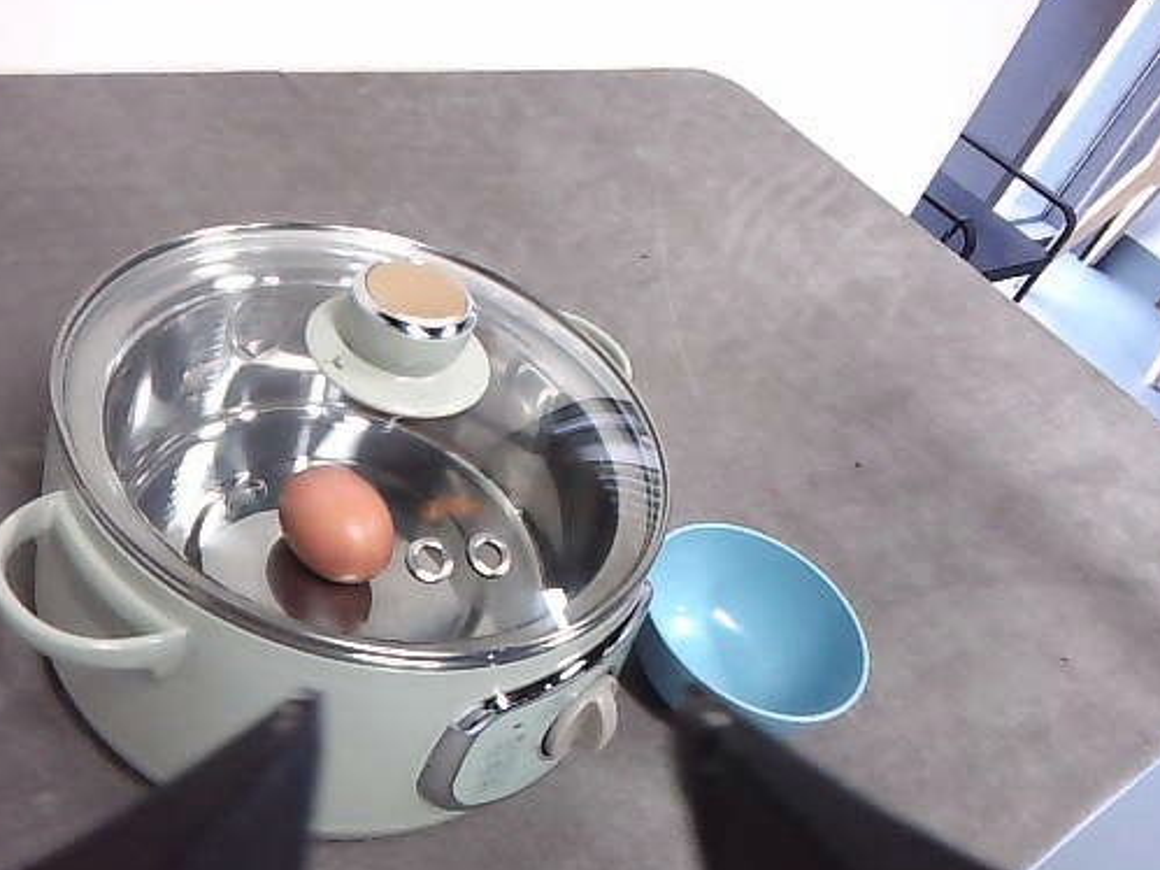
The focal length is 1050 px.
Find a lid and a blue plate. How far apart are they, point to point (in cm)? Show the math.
Lid: pixel (507, 450), depth: about 52.0 cm
Blue plate: pixel (758, 629), depth: about 55.9 cm
Gap across the image: about 16.2 cm
Depth gap = 55.9 - 52.0 = 3.9 cm
Total distance = sqrt(gap across the image^2 + depth gap^2) = sqrt(16.2^2 + 3.9^2) = 16.7 cm
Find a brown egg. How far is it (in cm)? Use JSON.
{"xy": [338, 522], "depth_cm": 44.6}
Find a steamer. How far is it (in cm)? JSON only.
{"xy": [240, 694], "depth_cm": 35.0}
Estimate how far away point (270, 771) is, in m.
0.109
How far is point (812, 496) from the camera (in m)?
0.694
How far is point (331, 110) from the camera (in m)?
0.862
